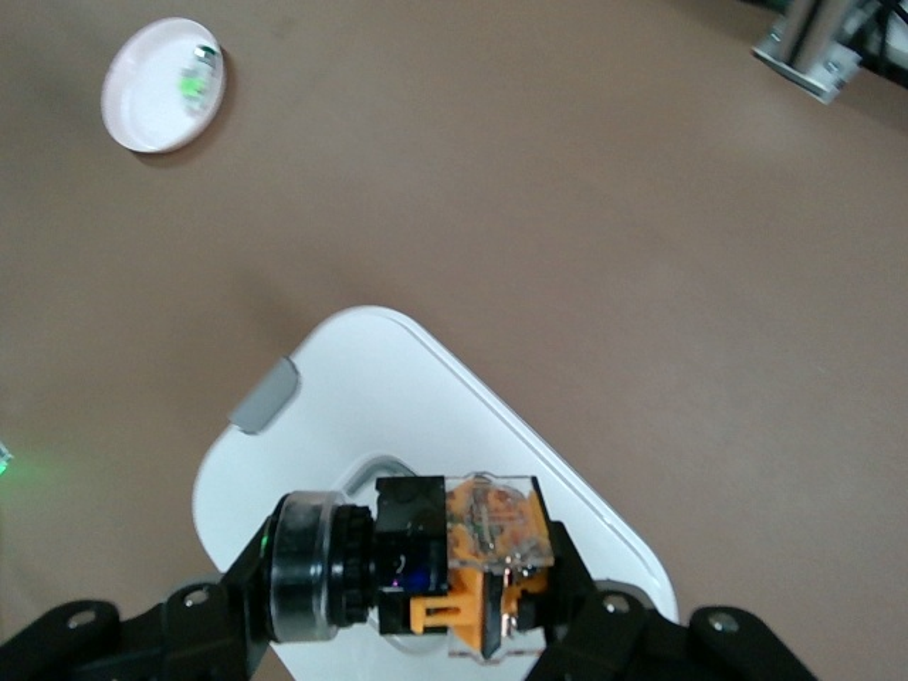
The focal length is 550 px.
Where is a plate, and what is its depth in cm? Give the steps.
Position in the image: (146, 114)
Endpoints: (122, 143), (207, 30)
Apparent size = √((207 − 122)² + (143 − 30)²) = 141 px
Physical size ≈ 18.4 cm
Depth = focal length × physical size / apparent size = 550 × 18.4 / 141 = 71.8 cm
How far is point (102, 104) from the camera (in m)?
0.728
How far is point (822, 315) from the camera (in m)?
0.463
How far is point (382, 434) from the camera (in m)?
0.398
